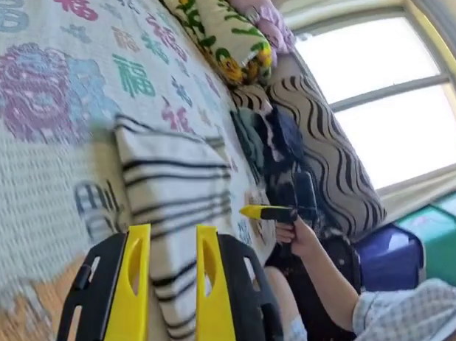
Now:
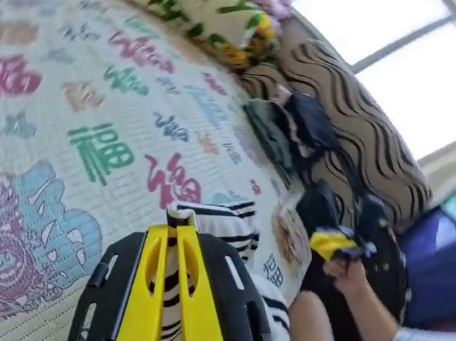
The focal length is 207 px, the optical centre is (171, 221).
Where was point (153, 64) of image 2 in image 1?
[173, 48]
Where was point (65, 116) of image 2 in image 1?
[112, 45]
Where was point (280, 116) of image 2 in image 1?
[260, 124]
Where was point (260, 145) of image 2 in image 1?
[240, 143]
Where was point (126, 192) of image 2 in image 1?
[147, 110]
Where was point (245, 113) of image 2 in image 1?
[231, 117]
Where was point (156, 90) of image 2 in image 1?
[174, 65]
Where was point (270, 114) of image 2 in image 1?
[252, 121]
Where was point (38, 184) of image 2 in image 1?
[87, 70]
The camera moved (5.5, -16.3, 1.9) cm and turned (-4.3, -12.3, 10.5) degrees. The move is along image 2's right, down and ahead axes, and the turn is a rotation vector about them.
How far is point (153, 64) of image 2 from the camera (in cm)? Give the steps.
In image 1: (173, 48)
Lens distortion: too large to triangulate
Depth by eye: about 44.6 cm
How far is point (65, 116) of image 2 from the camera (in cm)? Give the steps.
In image 1: (112, 45)
Lens distortion: too large to triangulate
Depth by eye: about 26.6 cm
